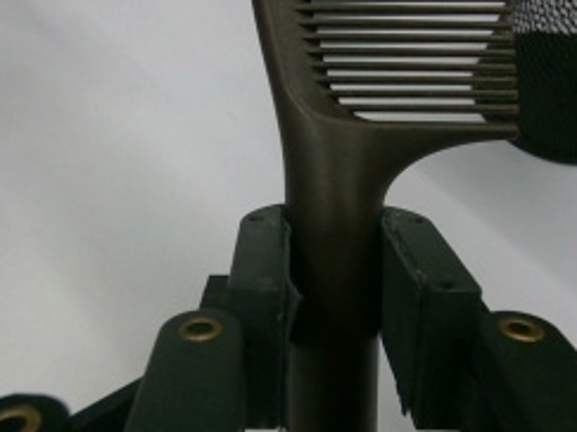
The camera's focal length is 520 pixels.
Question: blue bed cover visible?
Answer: No

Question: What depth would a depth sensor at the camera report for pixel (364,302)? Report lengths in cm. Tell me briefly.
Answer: Estimated at 8.4 centimetres.

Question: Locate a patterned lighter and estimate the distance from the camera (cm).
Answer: There isn't a patterned lighter in this view.

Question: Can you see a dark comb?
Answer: Yes

